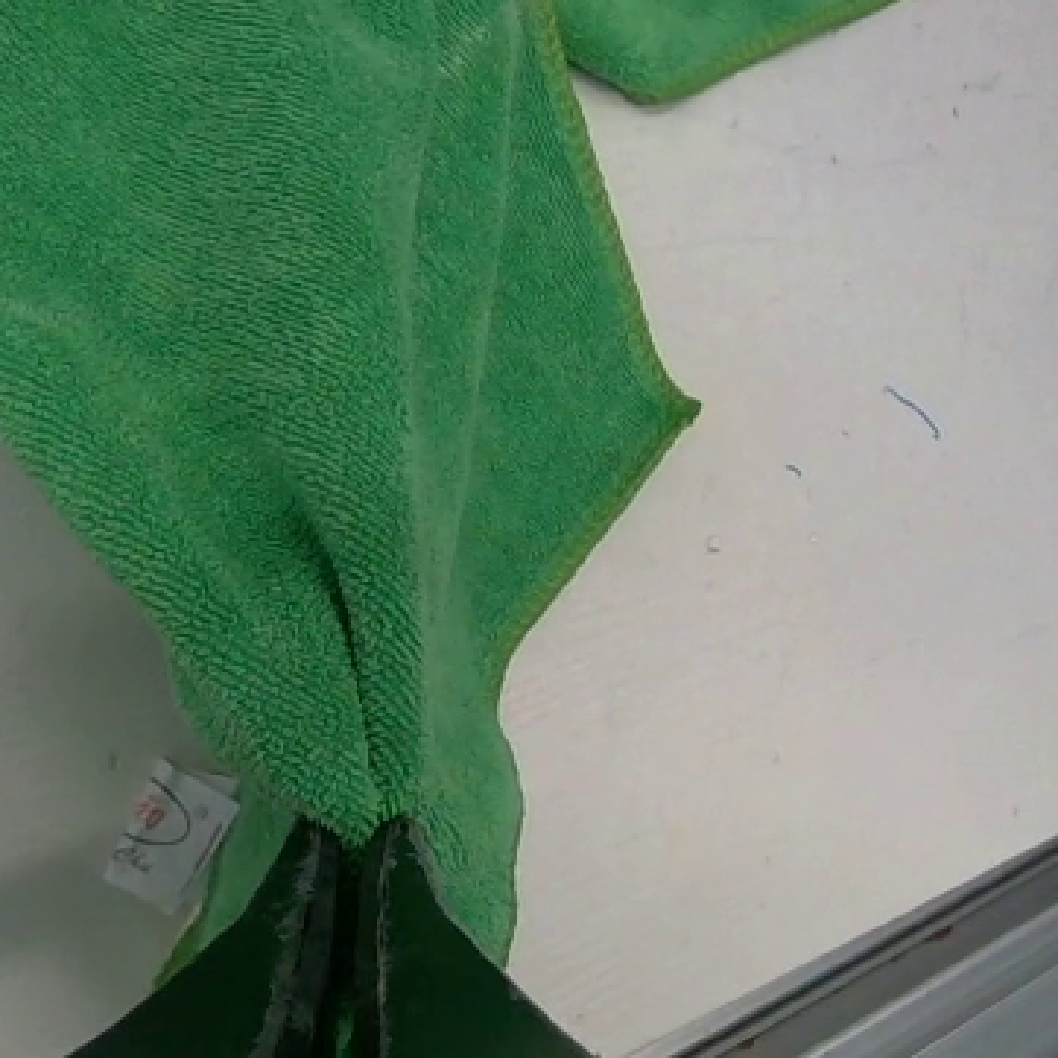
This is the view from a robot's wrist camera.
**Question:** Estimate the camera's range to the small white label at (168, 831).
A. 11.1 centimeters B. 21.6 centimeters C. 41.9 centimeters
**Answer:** B

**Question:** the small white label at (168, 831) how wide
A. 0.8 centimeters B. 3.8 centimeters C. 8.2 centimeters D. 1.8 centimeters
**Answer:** D

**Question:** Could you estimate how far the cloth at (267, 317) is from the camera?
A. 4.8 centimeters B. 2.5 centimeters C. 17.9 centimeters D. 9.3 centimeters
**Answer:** C

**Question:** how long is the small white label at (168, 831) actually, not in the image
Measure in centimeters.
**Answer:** 2.6 centimeters

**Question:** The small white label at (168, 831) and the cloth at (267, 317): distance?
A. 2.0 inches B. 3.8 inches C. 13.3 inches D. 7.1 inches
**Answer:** B

